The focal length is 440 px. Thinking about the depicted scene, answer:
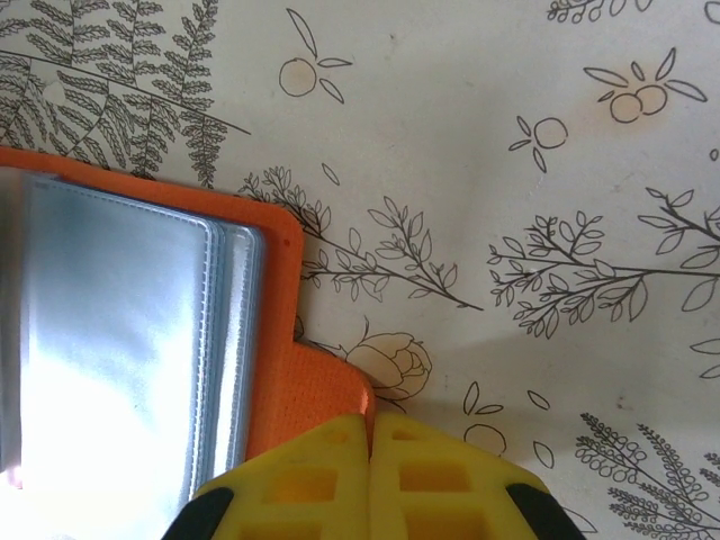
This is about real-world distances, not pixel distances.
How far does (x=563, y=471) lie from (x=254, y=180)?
0.091 meters

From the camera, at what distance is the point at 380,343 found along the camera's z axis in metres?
0.097

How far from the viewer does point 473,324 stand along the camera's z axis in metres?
0.091

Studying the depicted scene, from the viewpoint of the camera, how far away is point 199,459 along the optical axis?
106mm

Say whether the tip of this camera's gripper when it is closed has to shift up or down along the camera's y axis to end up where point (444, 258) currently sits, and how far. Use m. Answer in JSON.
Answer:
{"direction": "up", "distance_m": 0.038}

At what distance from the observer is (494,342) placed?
90 millimetres

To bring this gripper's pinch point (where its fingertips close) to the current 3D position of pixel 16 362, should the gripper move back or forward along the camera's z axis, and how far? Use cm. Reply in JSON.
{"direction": "forward", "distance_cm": 2.8}

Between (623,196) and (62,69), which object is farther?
(62,69)

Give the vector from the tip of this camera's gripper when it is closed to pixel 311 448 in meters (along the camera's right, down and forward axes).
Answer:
(-0.010, -0.005, -0.018)

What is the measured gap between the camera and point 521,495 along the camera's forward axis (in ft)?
0.198

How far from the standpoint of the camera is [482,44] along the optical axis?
8.2cm

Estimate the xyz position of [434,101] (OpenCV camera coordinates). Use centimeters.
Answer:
(1.4, -3.3, 8.6)

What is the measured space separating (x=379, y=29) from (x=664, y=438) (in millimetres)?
97

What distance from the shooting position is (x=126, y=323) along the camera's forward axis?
4.12 inches

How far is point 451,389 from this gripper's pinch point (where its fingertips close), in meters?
0.020

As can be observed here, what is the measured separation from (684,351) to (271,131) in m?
0.093

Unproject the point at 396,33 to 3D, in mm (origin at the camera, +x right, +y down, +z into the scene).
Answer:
(7, -46, 86)

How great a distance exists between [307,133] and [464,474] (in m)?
0.072

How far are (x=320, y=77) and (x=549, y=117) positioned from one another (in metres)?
0.046

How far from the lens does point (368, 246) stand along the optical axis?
0.094m

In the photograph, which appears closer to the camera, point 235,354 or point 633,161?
point 633,161

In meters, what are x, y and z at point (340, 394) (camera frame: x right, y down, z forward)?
(-0.005, 0.028, 0.099)

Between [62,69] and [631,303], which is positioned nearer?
[631,303]

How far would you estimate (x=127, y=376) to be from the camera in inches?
4.25

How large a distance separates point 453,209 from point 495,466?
47 millimetres
